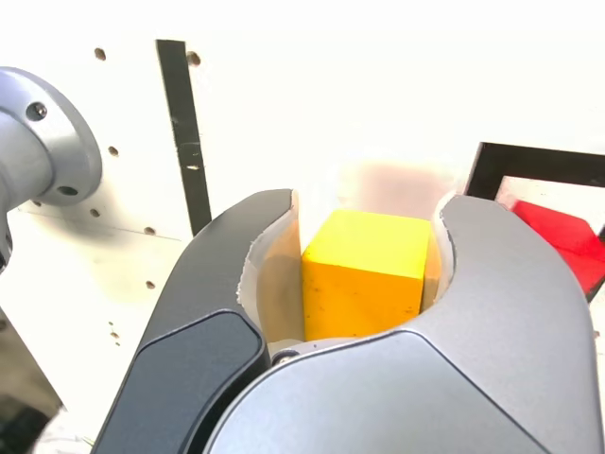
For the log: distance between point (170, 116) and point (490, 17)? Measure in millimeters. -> 189 mm
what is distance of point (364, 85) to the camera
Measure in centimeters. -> 20.1 cm
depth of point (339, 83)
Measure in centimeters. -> 20.4 cm
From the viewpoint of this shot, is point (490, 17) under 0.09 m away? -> no
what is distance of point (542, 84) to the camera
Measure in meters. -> 0.181 m
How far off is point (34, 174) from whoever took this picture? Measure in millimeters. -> 250 mm
